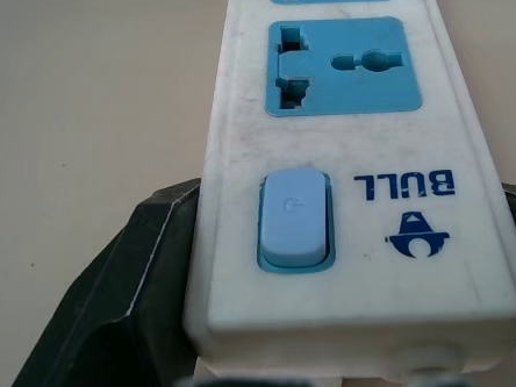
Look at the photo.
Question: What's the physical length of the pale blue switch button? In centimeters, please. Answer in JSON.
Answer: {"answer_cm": 1.7}

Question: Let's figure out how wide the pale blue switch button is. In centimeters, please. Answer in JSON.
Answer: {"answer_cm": 1.1}

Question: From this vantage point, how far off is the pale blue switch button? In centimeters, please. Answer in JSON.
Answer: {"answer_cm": 7.3}

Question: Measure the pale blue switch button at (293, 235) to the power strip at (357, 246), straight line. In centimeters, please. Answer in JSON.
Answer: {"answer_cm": 1.0}

